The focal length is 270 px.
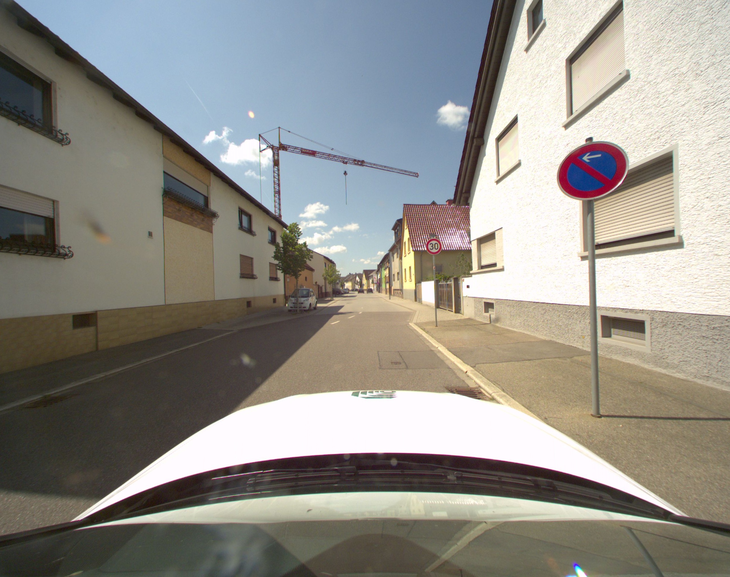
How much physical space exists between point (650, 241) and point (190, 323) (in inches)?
530

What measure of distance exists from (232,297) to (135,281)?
20.4ft

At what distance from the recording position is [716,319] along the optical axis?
3.48 m

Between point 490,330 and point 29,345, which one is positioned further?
point 490,330

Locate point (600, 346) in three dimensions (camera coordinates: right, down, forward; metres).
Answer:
(4.38, 1.11, 5.19)

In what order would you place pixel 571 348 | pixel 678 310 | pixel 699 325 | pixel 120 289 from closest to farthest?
pixel 699 325 → pixel 678 310 → pixel 571 348 → pixel 120 289

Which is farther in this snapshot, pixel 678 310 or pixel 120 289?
pixel 120 289

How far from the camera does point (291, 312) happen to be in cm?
1715

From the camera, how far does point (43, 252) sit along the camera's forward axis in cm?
610

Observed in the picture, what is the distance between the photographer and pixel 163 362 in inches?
245

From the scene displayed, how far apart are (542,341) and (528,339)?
390 millimetres

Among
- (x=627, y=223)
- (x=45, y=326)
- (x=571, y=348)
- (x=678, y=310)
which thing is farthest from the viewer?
(x=45, y=326)

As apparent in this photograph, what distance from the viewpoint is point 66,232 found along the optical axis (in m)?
6.48

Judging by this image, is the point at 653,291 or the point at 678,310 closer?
the point at 678,310

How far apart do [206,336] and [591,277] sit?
11.2 metres

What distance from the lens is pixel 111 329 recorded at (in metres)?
7.53

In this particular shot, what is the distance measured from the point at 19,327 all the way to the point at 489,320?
40.2 feet

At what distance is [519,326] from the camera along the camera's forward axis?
7954mm

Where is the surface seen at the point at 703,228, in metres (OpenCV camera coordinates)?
(4.36, -0.75, 3.57)

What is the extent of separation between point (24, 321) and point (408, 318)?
11.6 metres

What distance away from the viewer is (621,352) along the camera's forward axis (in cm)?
478

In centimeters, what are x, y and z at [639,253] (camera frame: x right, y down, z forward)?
(436, -53, 442)

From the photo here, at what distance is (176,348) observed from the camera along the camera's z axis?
7692 millimetres
